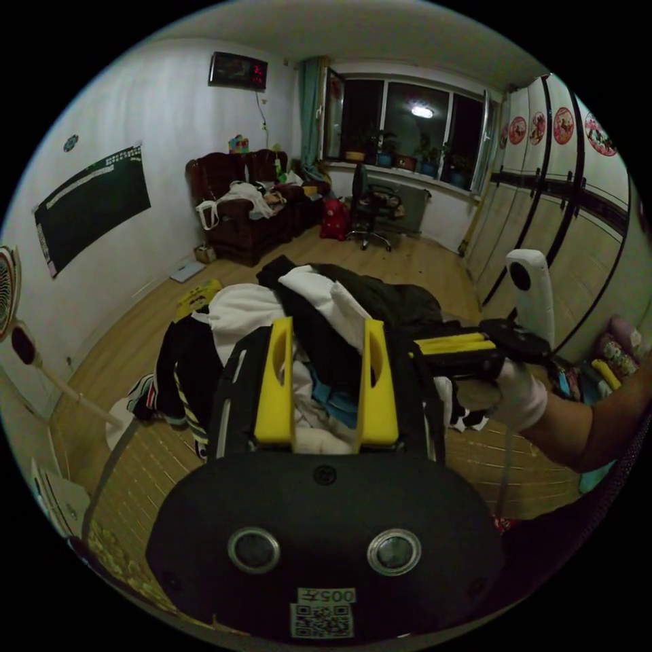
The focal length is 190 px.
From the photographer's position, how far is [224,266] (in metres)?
2.468

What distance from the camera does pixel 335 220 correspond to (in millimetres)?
2998

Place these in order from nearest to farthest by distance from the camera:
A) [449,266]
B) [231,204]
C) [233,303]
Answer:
[233,303] → [231,204] → [449,266]

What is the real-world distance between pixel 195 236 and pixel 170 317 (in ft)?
5.445

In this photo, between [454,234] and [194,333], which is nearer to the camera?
[194,333]

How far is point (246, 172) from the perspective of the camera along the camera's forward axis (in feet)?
8.238

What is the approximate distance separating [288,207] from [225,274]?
1.418m

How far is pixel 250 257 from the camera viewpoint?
2.353m

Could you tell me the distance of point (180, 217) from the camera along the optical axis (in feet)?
6.855

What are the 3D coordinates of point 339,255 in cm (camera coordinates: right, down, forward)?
(18.0, -113.2, 275.8)

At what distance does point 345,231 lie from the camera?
124.44 inches

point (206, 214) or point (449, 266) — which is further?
point (449, 266)

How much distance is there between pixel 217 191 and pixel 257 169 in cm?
98.8

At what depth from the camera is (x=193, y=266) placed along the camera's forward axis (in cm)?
248.1

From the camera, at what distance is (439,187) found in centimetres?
279.6

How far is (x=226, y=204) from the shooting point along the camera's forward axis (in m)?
1.879

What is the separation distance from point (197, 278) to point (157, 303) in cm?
67.0

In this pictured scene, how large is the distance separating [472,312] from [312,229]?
317.5 centimetres

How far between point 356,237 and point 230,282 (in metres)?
2.420

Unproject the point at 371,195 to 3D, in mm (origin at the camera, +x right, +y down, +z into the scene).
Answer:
(641, -2010, 2391)

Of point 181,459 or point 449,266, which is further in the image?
point 449,266

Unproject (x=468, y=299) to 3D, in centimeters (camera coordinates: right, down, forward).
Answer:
(201.1, -45.2, 228.2)

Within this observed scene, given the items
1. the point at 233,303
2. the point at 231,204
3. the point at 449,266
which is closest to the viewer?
the point at 233,303
